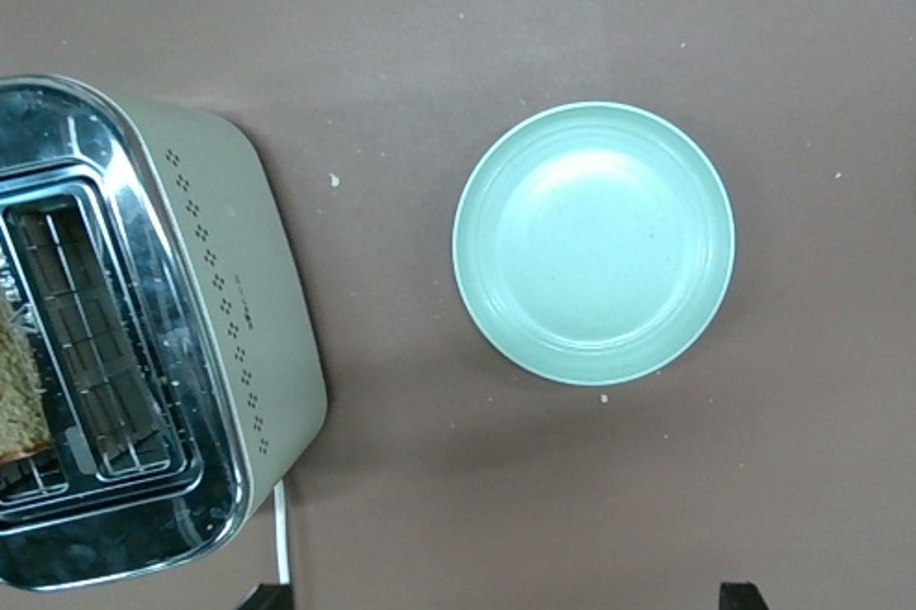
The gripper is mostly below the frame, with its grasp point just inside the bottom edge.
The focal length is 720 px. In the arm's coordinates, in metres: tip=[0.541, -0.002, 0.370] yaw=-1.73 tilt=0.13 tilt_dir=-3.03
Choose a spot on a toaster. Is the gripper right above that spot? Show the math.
Toaster: pixel (123, 217)
Going straight down, the gripper lands at: (521, 303)
Error right in the image ≈ -0.183 m
Error up in the image ≈ 0.079 m
Image right, in the arm's axes = (cos(yaw), sin(yaw)) = (cos(-1.73), sin(-1.73)) = (-0.159, -0.987)
Image up, in the arm's axes = (-sin(yaw), cos(yaw)) = (0.987, -0.159)
Move = error right · image right + error up · image up = -0.183 · (-0.159, -0.987) + 0.079 · (0.987, -0.159) = (0.107, 0.168) m
New position = tip + move = (0.541, -0.002) + (0.107, 0.168) = (0.648, 0.166) m
Distance to move = √(0.107² + 0.168²) = 0.199 m
Lined up (within 0.02 m)? 0.199 ≥ 0.02, so no
